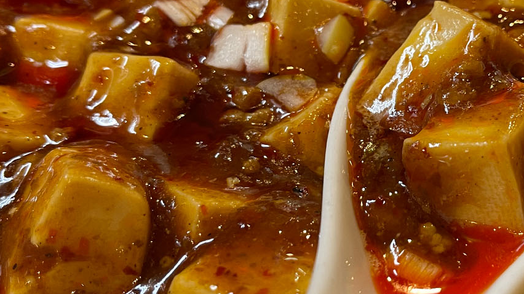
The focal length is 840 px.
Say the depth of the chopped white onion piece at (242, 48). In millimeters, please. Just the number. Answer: 136
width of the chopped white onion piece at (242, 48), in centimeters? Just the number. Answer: 0.8
